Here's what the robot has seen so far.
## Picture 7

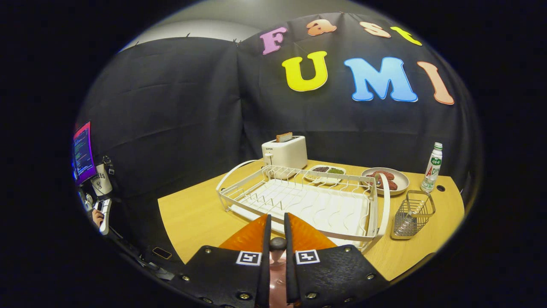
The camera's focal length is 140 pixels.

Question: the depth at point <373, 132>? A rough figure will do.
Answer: 55 centimetres.

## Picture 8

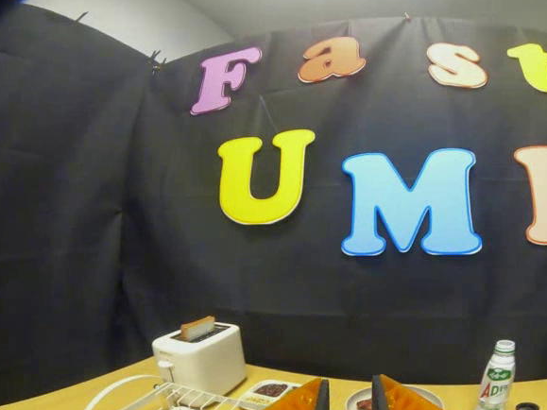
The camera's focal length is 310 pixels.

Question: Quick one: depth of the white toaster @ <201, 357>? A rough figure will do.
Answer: 54 centimetres.

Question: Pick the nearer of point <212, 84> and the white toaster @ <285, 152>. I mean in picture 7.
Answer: The white toaster @ <285, 152>.

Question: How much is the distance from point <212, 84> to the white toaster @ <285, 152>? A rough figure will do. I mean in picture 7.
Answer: 84 centimetres.

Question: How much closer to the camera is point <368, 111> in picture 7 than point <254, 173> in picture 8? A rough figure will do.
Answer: 38 centimetres.

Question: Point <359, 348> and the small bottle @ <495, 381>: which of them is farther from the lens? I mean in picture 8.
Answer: Point <359, 348>.

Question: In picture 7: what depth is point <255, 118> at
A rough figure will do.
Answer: 101 centimetres.

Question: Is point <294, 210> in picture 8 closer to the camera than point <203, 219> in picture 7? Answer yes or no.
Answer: No.

